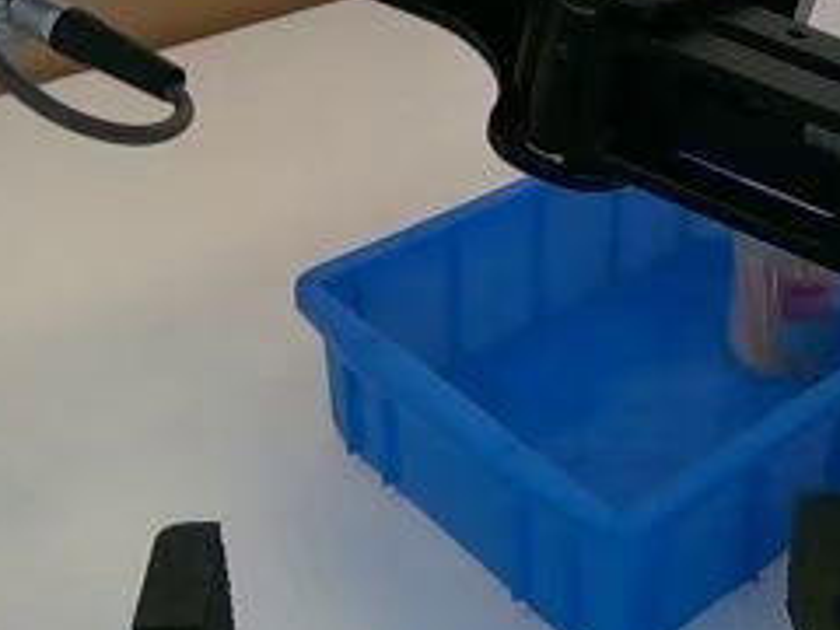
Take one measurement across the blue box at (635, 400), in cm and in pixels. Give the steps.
True span ~ 17.6 cm
Edges: (487, 198), (759, 568)
Span in pixels = sqrt((759 - 487)**2 + (568 - 198)**2) = 459 px
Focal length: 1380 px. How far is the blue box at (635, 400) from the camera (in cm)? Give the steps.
Distance from the camera = focal length * true span / span in pixels = 1380 * 17.6 / 459 = 52.9 cm
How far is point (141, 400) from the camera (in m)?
0.56
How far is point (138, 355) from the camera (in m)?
0.58
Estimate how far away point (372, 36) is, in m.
0.84
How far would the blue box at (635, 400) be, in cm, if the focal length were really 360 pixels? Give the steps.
Distance from the camera = focal length * true span / span in pixels = 360 * 17.6 / 459 = 13.8 cm
